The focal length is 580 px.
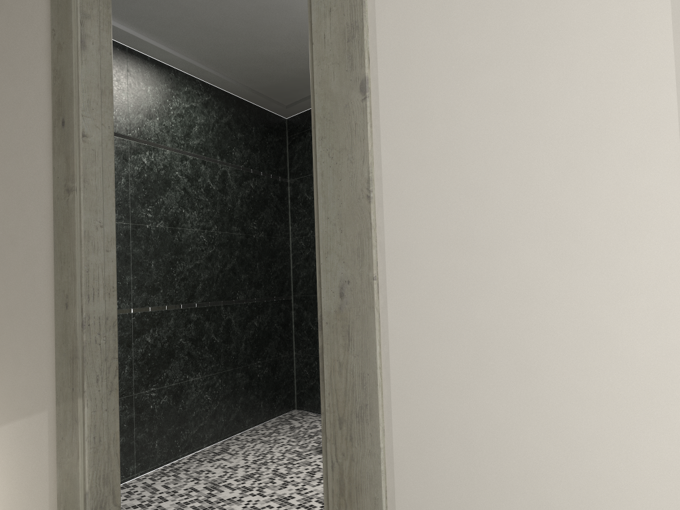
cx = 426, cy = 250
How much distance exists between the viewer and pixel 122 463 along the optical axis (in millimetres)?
3598

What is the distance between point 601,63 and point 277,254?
4.39 meters

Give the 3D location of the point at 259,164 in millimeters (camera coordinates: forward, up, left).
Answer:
(5180, 771, 1491)

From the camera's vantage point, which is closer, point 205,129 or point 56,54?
point 56,54

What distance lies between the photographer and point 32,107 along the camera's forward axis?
7.80 feet

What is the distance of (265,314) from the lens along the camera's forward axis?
514 centimetres

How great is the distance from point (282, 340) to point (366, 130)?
4.13 meters

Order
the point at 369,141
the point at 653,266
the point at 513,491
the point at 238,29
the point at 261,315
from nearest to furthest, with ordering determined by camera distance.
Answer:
the point at 653,266 < the point at 513,491 < the point at 369,141 < the point at 238,29 < the point at 261,315

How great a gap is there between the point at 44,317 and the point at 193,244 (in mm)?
2042

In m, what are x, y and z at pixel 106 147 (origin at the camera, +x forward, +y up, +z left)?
(2.32, 0.41, 1.28)

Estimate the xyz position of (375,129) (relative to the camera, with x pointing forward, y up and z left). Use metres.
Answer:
(1.58, 0.33, 0.14)

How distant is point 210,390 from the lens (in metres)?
4.40

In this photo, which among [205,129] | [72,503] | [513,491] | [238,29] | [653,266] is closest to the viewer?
[653,266]

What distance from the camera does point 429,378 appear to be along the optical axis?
1.51 meters

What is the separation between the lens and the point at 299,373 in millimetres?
5483

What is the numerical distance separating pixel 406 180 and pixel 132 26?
2974 millimetres

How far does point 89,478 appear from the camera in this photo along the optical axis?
7.08 ft

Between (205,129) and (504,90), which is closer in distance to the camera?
(504,90)

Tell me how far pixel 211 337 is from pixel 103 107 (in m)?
2.48

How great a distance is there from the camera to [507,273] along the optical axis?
1450 mm

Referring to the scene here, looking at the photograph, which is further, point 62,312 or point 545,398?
point 62,312

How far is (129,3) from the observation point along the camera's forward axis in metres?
3.32

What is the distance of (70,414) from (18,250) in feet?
2.44
